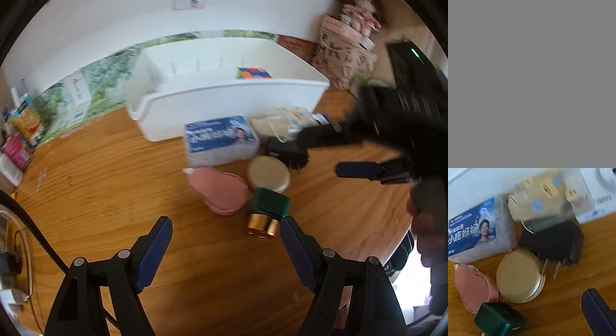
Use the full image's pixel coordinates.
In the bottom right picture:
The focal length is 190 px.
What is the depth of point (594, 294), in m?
0.099
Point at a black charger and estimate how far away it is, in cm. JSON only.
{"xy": [555, 242], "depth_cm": 16.1}
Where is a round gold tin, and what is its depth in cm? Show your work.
Pixel: (520, 276)
Opposite edges: (511, 252), (528, 301)
Apparent span = sqrt((528 - 511)^2 + (301 - 252)^2) = 52 px
Real span ≈ 5.3 cm
Distance = focal length * real span / apparent span = 190 * 5.3 / 52 = 19.4 cm
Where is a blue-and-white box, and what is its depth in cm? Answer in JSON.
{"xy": [478, 231], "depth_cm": 20.4}
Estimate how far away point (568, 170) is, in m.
0.143
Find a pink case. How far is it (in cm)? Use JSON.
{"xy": [474, 289], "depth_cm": 21.0}
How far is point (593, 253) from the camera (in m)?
0.164
